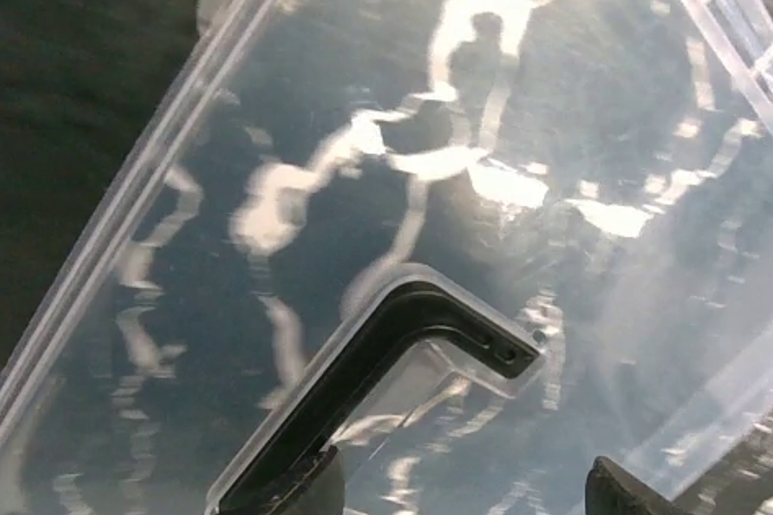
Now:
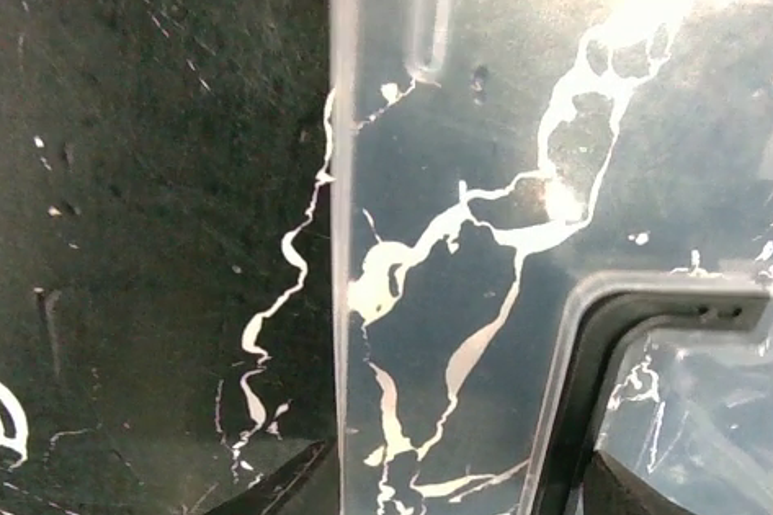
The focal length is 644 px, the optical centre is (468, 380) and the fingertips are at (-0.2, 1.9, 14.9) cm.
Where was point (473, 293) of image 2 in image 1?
[369, 222]
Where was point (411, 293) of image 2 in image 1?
[306, 221]
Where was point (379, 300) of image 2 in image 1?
[268, 227]
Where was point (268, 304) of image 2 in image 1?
[151, 232]
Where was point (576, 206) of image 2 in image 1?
[471, 135]
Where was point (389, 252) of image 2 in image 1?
[279, 175]
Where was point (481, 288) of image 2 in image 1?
[378, 217]
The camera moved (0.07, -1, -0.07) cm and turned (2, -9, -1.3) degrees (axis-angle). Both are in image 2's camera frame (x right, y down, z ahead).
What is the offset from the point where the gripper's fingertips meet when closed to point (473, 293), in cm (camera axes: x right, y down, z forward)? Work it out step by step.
Same point in image 1: (369, 222)
Lens distortion: small
Corrected for the turn = (369, 222) rotated by (-2, 9, 1.3) degrees = (475, 246)
Disparity in y = 246 - 293 = -47 px
Pixels from centre = 246 - 380 = -134 px
Depth = (focal length * move down - pixels from centre * move ahead) / disparity = (644 * (-1) - (-134) * (-0.07)) / (-47) = (-644 - 9.38) / (-47) = -653.38 / (-47) = 13.9 cm
Right of the camera = (x - centre x) * depth / focal length = (473 - 468) * 13.9 / 644 = 0.1 cm
Down from the camera = (y - centre y) * depth / focal length = (293 - 380) * 13.9 / 644 = -1.9 cm
Offset = (right, down, depth) - fingertips = (0.1, -1.9, 13.9) - (-0.2, 1.9, 14.9) = (0.3, -3.8, -1.0) cm
Between the fingers? no
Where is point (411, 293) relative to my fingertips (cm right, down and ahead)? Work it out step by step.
Same point in image 1: (306, 221)
Lens distortion: small
Corrected for the turn = (306, 221) rotated by (-2, 9, 1.3) degrees = (414, 246)
Disparity in y = 246 - 293 = -47 px
Pixels from centre = 246 - 380 = -134 px
Depth = (focal length * move down - pixels from centre * move ahead) / disparity = (644 * (-1) - (-134) * (-0.07)) / (-47) = (-644 - 9.38) / (-47) = -653.38 / (-47) = 13.9 cm
Right of the camera = (x - centre x) * depth / focal length = (411 - 468) * 13.9 / 644 = -1.2 cm
Down from the camera = (y - centre y) * depth / focal length = (293 - 380) * 13.9 / 644 = -1.9 cm
Offset = (right, down, depth) - fingertips = (-1.2, -1.9, 13.9) - (-0.2, 1.9, 14.9) = (-1.0, -3.8, -1.0) cm
Between the fingers? no
